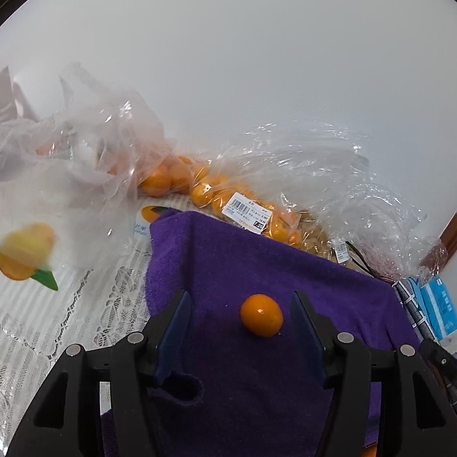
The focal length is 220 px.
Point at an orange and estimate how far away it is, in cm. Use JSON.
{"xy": [261, 314], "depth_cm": 15.9}
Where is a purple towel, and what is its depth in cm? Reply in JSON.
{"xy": [261, 403], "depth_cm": 12.3}
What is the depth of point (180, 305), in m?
0.101
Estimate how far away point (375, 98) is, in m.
0.286
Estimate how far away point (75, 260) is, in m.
0.145
